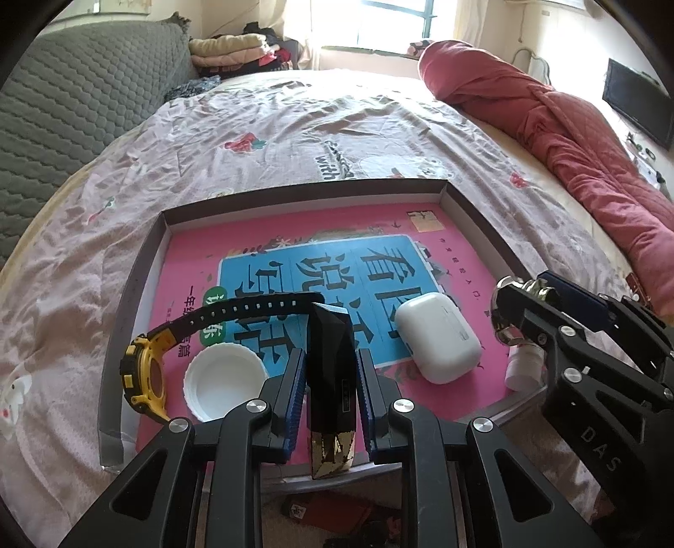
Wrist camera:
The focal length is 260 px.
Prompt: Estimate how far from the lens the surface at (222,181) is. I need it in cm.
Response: approx. 29.6cm

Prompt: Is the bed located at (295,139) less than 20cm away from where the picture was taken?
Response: no

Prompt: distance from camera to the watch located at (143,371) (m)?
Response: approx. 0.105m

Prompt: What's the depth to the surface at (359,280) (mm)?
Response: approx. 192mm

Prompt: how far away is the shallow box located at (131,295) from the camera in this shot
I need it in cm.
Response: approx. 15.0cm

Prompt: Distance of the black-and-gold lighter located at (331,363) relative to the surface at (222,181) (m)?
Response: approx. 0.290m

